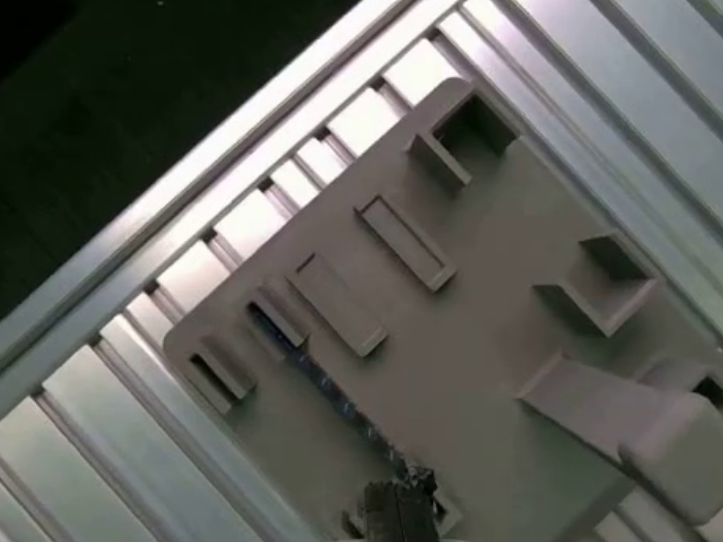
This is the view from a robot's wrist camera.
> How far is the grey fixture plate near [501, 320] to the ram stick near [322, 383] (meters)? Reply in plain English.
The distance separating the grey fixture plate near [501, 320] and the ram stick near [322, 383] is roughly 0.095 meters.
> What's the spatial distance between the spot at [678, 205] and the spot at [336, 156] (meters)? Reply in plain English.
The real-world distance between the spot at [678, 205] and the spot at [336, 156] is approximately 0.182 meters.
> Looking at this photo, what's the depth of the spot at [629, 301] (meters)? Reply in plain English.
The image puts the spot at [629, 301] at a depth of 0.281 meters.
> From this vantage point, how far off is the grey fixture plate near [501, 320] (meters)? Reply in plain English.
From the viewpoint of this photo, the grey fixture plate near [501, 320] is 0.317 meters away.
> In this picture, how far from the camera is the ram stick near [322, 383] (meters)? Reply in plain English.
From where the picture was taken, the ram stick near [322, 383] is about 0.301 meters away.
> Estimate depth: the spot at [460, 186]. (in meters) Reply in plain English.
From where the picture was taken, the spot at [460, 186] is about 0.291 meters away.
